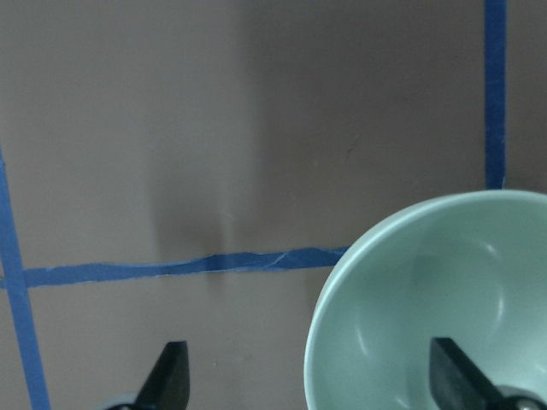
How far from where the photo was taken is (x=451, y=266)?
18.6 centimetres

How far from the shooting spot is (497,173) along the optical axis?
0.629ft

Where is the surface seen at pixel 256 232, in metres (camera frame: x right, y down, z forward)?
(-0.009, 0.013, 0.194)

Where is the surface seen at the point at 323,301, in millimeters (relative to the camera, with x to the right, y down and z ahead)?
(17, 34, 142)

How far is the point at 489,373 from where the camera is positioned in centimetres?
19.3

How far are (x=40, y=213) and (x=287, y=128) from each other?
0.413ft

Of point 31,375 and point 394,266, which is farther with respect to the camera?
point 31,375

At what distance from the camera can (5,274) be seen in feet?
0.64

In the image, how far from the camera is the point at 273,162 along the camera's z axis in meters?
0.19

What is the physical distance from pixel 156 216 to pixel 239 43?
3.53 inches

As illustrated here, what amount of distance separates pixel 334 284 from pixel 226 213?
73 mm

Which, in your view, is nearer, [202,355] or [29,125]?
[29,125]

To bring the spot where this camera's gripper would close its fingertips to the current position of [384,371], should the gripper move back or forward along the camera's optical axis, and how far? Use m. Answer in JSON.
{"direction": "forward", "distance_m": 0.031}

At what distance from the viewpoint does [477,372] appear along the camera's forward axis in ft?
0.39

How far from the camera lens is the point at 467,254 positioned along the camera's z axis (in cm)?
18.3

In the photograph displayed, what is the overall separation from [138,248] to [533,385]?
0.648 ft

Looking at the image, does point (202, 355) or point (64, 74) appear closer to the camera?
point (64, 74)

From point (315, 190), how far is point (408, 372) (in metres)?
0.10

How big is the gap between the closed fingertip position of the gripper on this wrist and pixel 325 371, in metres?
0.01

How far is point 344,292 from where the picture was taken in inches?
6.73

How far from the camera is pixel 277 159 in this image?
0.19 meters

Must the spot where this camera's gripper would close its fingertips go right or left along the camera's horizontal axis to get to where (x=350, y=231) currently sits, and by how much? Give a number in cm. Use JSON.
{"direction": "right", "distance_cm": 2.4}

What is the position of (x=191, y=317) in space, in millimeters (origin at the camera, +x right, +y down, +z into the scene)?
(-43, 56, 202)

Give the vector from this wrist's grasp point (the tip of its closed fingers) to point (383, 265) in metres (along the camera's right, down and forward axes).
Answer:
(0.035, -0.031, 0.016)

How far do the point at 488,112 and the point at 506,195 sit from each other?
0.07 metres
